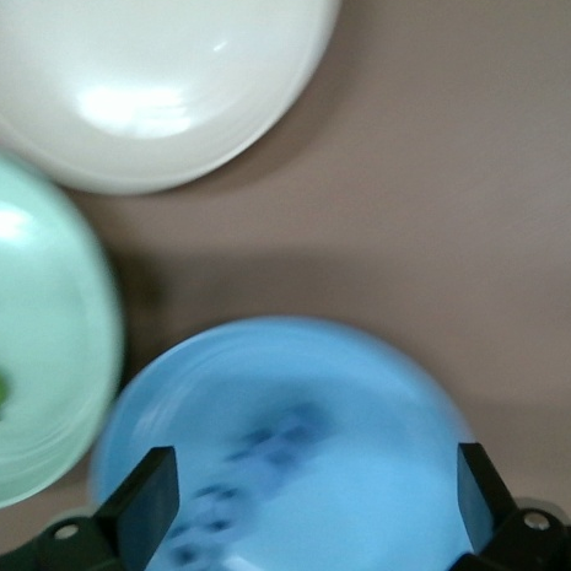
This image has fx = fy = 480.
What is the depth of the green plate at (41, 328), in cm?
26.3
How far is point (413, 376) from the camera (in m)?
0.251
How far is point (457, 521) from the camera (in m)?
0.250
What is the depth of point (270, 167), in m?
0.253
